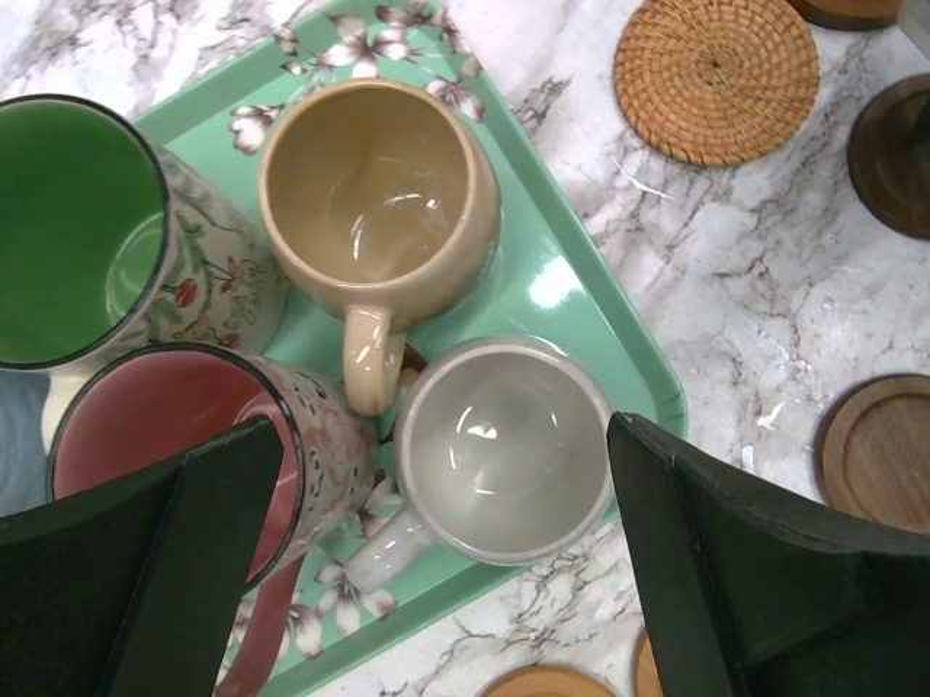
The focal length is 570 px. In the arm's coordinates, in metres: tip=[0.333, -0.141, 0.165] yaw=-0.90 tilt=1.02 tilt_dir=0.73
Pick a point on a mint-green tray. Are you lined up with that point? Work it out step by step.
Mint-green tray: pixel (547, 286)
Going straight down, the gripper lands at: (478, 432)
Error right in the picture: about 0.036 m
Error up in the picture: about 0.075 m
Picture right, in the arm's axes = (cos(yaw), sin(yaw)) = (cos(-0.90), sin(-0.90)) = (0.622, -0.783)
Picture up, in the arm's axes = (-sin(yaw), cos(yaw)) = (0.783, 0.622)
Move = error right * picture right + error up * picture up = 0.036 * (0.622, -0.783) + 0.075 * (0.783, 0.622) = (0.081, 0.018) m
New position = tip + move = (0.333, -0.141) + (0.081, 0.018) = (0.414, -0.123) m
Length of the move = sqrt(0.081^2 + 0.018^2) = 0.083 m
Lined up (within 0.02 m)? 0.083 >= 0.02, so no
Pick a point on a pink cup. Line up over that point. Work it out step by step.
Pink cup: pixel (156, 402)
Going straight down, the gripper lands at: (478, 432)
Error right in the picture: about -0.112 m
Error up in the picture: about 0.010 m
Picture right, in the arm's axes = (cos(yaw), sin(yaw)) = (cos(-0.90), sin(-0.90)) = (0.622, -0.783)
Picture up, in the arm's axes = (-sin(yaw), cos(yaw)) = (0.783, 0.622)
Move = error right * picture right + error up * picture up = -0.112 * (0.622, -0.783) + 0.010 * (0.783, 0.622) = (-0.062, 0.094) m
New position = tip + move = (0.333, -0.141) + (-0.062, 0.094) = (0.271, -0.047) m
Length of the move = sqrt((-0.062)^2 + 0.094^2) = 0.113 m
Lined up before moving (within 0.02 m)? 0.113 >= 0.02, so no
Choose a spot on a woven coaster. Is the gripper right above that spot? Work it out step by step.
Woven coaster: pixel (715, 76)
Going straight down, the gripper lands at: (478, 432)
Error right in the picture: about 0.128 m
Error up in the picture: about 0.187 m
Picture right, in the arm's axes = (cos(yaw), sin(yaw)) = (cos(-0.90), sin(-0.90)) = (0.622, -0.783)
Picture up, in the arm's axes = (-sin(yaw), cos(yaw)) = (0.783, 0.622)
Move = error right * picture right + error up * picture up = 0.128 * (0.622, -0.783) + 0.187 * (0.783, 0.622) = (0.226, 0.016) m
New position = tip + move = (0.333, -0.141) + (0.226, 0.016) = (0.559, -0.125) m
Length of the move = sqrt(0.226^2 + 0.016^2) = 0.227 m
Lined up (within 0.02 m)? 0.227 >= 0.02, so no
